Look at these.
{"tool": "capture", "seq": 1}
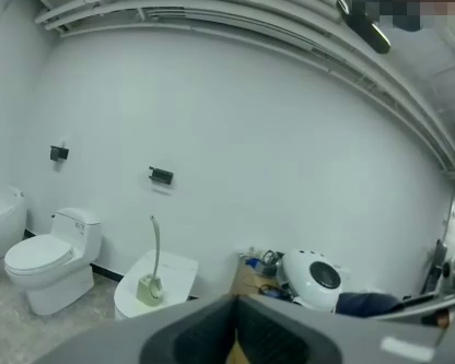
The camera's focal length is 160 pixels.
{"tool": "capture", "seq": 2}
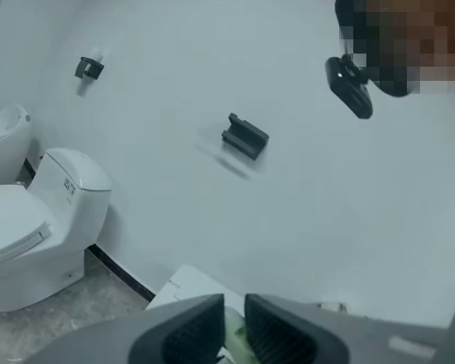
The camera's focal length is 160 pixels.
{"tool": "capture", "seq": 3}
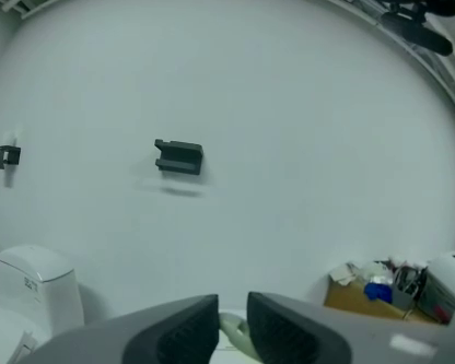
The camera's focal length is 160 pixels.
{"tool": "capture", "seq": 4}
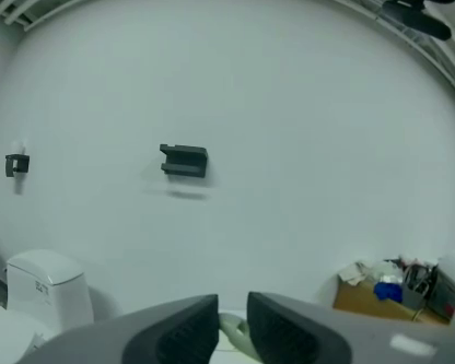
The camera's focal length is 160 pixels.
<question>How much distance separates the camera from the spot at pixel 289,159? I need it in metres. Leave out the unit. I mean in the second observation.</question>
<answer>0.67</answer>
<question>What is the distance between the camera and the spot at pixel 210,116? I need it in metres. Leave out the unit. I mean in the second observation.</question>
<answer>0.73</answer>
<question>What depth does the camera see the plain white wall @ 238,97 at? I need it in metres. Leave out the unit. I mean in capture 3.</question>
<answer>0.70</answer>
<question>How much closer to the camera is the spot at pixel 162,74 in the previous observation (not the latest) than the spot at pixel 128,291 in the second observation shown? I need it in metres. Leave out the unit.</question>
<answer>0.10</answer>
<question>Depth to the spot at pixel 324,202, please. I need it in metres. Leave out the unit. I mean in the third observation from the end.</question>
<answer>0.64</answer>
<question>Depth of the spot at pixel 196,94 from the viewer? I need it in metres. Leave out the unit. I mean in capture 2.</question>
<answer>0.74</answer>
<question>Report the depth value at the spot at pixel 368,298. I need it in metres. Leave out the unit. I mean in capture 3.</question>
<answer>0.41</answer>
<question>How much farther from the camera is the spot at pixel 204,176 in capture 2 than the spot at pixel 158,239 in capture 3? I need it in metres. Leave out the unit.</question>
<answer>0.10</answer>
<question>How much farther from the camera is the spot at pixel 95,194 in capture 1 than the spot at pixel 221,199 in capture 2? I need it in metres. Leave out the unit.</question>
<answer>0.55</answer>
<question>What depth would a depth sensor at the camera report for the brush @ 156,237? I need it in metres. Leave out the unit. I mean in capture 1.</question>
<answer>0.68</answer>
